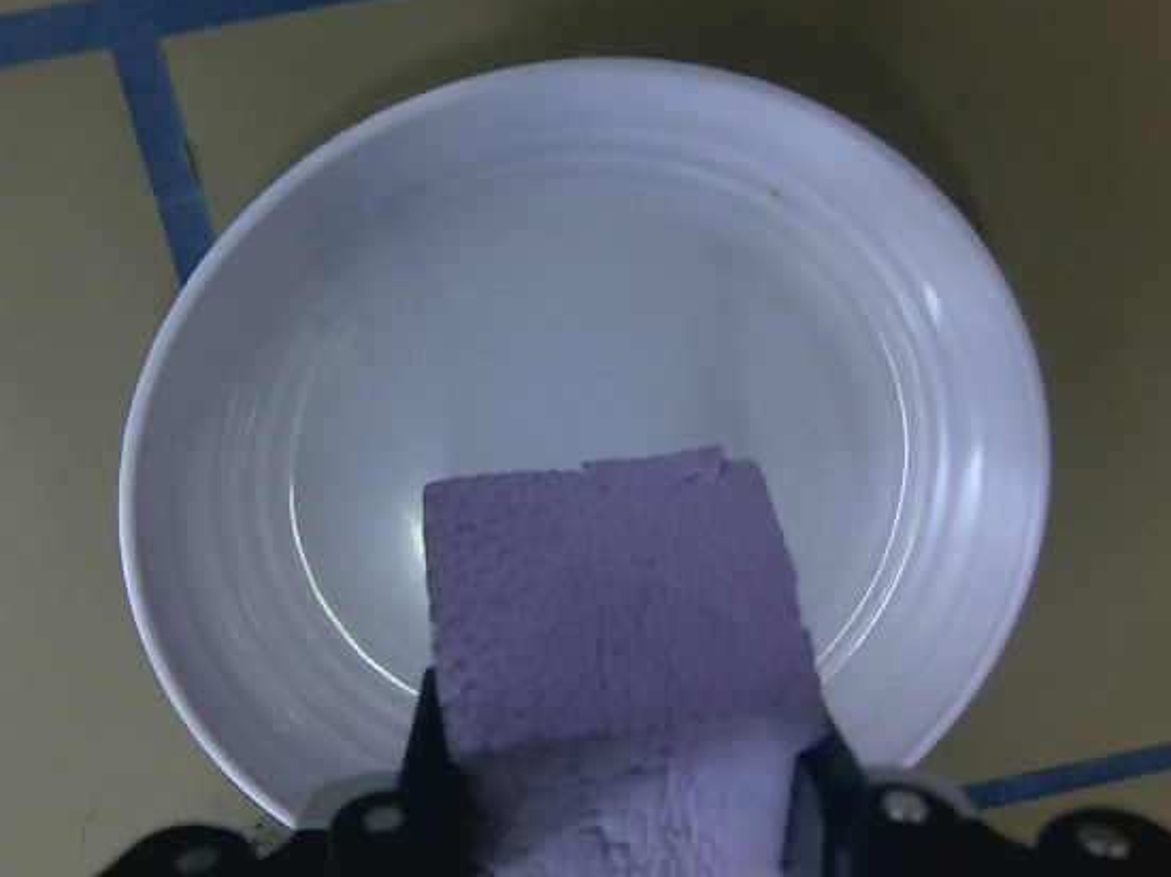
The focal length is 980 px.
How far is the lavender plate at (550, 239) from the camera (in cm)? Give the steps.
Actual size ≈ 19.3 cm
Edge pixels: (119, 470), (1041, 385)
Size in pixels = √((1041 − 119)² + (470 − 385)²) = 926 px
Distance from the camera = focal length × actual size / size in pixels = 980 × 19.3 / 926 = 20.4 cm
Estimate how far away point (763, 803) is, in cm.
12.8
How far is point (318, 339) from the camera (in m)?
0.211
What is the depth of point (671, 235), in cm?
21.4
